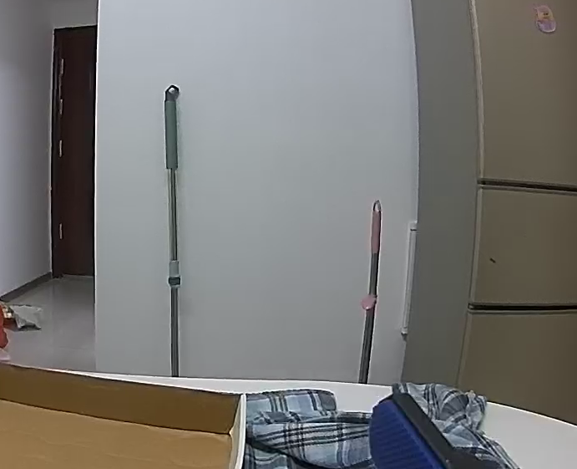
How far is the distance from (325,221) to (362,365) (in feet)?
1.48

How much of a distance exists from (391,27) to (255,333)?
991 millimetres

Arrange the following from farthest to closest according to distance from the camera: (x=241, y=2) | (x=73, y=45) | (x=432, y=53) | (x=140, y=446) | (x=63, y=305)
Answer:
(x=73, y=45) → (x=63, y=305) → (x=241, y=2) → (x=432, y=53) → (x=140, y=446)

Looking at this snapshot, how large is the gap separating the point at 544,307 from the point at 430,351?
34.8 cm

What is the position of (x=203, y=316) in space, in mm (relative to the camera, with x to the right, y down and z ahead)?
(-247, 241, 1484)

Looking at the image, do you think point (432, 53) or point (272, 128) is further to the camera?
point (272, 128)

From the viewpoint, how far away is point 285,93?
143.6 cm

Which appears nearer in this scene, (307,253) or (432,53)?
(432,53)

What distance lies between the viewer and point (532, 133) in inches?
38.72

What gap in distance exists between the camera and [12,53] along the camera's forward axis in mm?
3119

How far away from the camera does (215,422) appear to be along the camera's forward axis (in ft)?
1.34

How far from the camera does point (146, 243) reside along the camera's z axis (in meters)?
1.45

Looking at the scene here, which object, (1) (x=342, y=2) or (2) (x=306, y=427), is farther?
(1) (x=342, y=2)

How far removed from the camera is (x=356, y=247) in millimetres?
1491

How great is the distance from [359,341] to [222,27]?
1.00m

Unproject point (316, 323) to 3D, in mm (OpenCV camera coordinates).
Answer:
(86, 260, 1505)

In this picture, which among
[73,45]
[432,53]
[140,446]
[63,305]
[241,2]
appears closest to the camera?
[140,446]

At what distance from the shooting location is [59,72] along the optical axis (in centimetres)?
385.8

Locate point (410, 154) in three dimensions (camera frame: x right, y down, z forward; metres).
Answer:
(0.366, -0.230, 1.473)

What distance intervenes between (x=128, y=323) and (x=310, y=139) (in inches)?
30.18

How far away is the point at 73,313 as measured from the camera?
3.17 meters

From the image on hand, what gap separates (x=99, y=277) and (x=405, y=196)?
94.1 cm

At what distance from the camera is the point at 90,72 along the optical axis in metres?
3.86
